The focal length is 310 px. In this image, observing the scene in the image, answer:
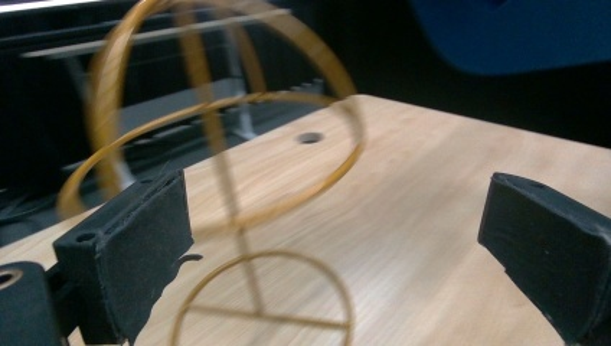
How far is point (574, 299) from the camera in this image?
6.6 centimetres

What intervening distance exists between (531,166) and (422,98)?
3.921 feet

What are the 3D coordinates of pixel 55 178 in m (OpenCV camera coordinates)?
(-1.135, 0.025, 1.411)

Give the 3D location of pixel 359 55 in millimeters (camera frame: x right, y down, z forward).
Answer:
(278, -587, 1562)

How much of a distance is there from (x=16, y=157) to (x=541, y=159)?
1858 millimetres

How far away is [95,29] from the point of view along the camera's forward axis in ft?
2.824

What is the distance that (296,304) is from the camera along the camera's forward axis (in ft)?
0.940

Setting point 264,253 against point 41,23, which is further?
point 41,23

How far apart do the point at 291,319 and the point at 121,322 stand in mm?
235

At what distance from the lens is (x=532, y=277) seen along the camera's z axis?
0.250 feet

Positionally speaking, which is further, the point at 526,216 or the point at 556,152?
the point at 556,152

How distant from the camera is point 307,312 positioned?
279 millimetres

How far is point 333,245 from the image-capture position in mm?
346

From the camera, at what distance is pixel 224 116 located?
230.5 cm

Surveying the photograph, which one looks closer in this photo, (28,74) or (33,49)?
(33,49)

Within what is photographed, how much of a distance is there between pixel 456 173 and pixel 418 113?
231mm

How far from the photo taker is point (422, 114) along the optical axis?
62.9 cm

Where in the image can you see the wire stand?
(216, 144)
